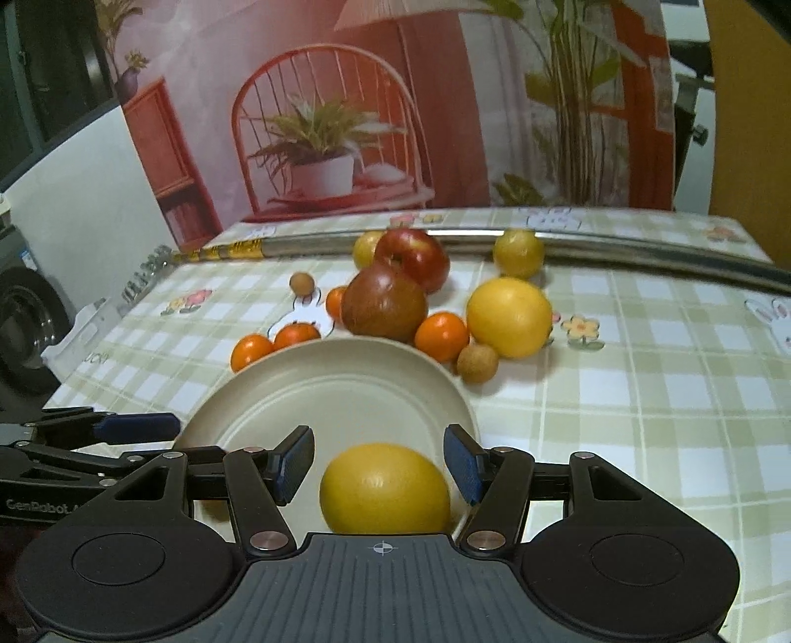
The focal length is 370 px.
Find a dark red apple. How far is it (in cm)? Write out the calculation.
Pixel: (383, 302)
Edge pixels: (347, 286), (418, 327)
Size in pixels = √((418 − 347)² + (327 − 286)²) = 82 px
Physical size ≈ 6.4 cm
Distance = focal length × physical size / size in pixels = 370 × 6.4 / 82 = 28.9 cm
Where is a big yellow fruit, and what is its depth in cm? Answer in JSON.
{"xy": [509, 313], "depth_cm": 23.7}
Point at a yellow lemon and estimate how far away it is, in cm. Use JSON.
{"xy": [517, 253], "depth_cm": 31.3}
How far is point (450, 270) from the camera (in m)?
0.341
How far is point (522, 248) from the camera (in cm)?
31.1
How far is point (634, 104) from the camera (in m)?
0.456
